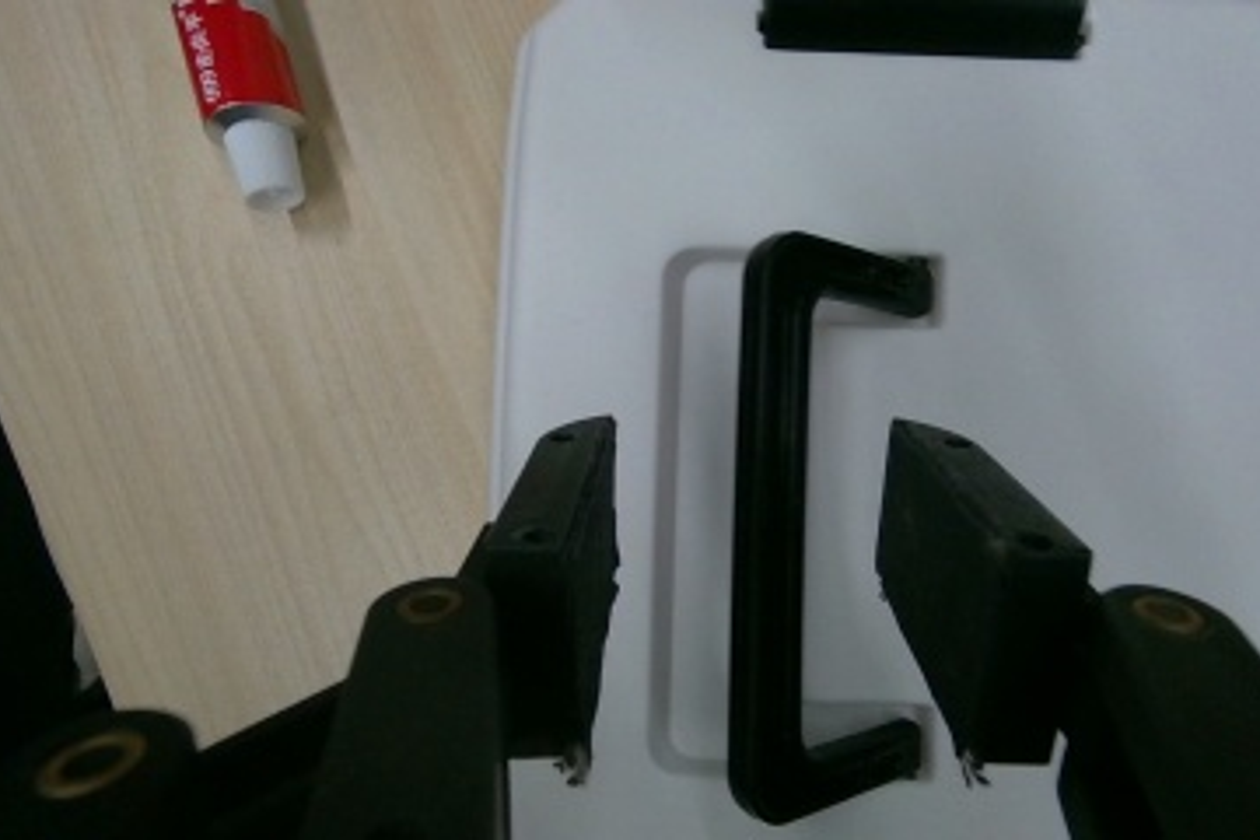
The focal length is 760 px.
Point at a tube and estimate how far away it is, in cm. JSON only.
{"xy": [232, 68], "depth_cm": 17.1}
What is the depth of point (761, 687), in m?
0.140
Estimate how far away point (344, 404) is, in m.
0.187
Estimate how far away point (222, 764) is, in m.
0.059
